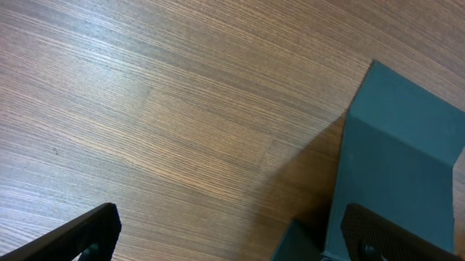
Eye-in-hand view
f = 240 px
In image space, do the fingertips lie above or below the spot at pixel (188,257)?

Above.

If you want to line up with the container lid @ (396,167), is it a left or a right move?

Right.

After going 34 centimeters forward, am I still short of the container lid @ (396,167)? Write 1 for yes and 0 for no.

0

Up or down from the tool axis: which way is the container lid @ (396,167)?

Down.

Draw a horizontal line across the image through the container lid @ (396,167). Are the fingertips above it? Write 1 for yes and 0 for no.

0.

